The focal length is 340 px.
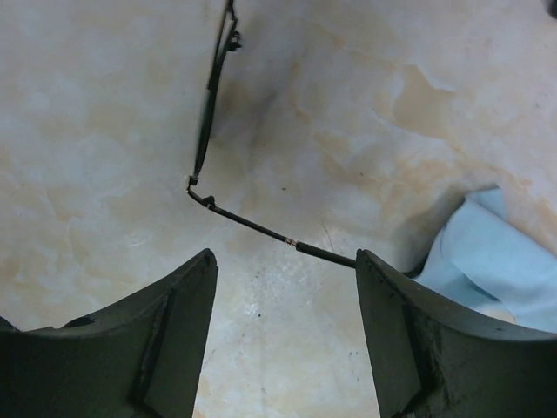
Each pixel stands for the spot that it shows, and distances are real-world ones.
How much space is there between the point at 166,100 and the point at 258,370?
0.533 feet

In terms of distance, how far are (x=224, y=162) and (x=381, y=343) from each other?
11.0 cm

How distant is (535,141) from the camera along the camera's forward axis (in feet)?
0.608

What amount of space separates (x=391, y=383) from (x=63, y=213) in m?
0.166

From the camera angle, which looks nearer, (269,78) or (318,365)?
(269,78)

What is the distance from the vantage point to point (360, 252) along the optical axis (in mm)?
140

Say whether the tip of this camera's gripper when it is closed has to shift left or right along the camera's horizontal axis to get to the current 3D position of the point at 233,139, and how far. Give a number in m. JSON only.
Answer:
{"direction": "left", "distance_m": 0.025}

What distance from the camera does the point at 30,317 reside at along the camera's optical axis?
183 mm

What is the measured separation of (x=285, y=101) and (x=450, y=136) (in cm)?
9.0

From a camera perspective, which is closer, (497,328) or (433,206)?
(497,328)

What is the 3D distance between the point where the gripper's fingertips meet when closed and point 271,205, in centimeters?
3.8

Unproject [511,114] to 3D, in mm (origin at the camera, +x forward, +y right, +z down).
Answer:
(179, 122, -51)

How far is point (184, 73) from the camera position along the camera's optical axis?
15.7 centimetres

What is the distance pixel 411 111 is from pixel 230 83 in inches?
3.63

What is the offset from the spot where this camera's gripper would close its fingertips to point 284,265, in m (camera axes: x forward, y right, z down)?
(0.040, 0.000, 0.012)

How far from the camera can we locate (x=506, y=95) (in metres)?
0.176

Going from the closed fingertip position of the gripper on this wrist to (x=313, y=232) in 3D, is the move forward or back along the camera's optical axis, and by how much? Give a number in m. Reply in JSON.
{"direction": "forward", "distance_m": 0.037}

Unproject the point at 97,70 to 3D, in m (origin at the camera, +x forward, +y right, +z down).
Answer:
(0.153, -0.085, -0.063)

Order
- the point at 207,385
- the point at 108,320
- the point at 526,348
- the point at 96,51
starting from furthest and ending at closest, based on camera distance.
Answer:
the point at 207,385, the point at 96,51, the point at 108,320, the point at 526,348

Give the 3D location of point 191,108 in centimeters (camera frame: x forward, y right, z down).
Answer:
(16.2, -4.4, -4.8)

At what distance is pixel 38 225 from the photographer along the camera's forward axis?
0.557 ft

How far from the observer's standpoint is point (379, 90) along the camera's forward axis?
16.9 centimetres

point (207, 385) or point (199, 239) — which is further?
point (207, 385)

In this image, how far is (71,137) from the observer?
0.160 meters

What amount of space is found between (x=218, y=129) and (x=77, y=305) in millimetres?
123

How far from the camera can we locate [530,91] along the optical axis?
0.581 ft

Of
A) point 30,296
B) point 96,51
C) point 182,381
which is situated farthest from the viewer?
point 30,296
